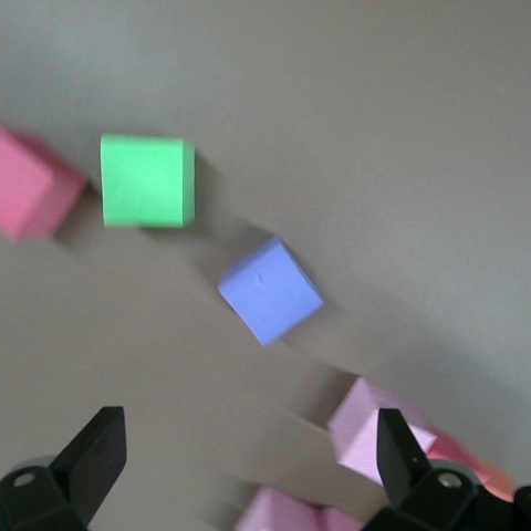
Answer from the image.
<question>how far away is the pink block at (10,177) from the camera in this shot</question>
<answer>About 31.4 centimetres from the camera.</answer>
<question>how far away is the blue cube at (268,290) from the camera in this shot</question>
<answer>About 33.4 centimetres from the camera.</answer>
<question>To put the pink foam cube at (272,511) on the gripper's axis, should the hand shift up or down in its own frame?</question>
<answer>In the gripper's frame, pointing straight at the pink foam cube at (272,511) requires the gripper to move down.</answer>
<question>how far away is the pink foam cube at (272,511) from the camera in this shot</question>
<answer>About 40.1 centimetres from the camera.</answer>
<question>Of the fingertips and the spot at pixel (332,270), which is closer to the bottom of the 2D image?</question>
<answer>The fingertips are nearer the bottom of the 2D image than the spot at pixel (332,270).</answer>
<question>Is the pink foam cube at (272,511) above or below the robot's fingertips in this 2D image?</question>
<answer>In the 2D image, the pink foam cube at (272,511) is below the robot's fingertips.</answer>
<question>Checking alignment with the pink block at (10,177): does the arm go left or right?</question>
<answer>From what I can see, left.</answer>
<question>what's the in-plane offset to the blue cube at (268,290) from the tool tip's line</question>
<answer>0.3 centimetres to the right and 3.2 centimetres up should do it.</answer>
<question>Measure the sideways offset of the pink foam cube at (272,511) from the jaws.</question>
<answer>My estimate is 0.5 centimetres to the right.</answer>
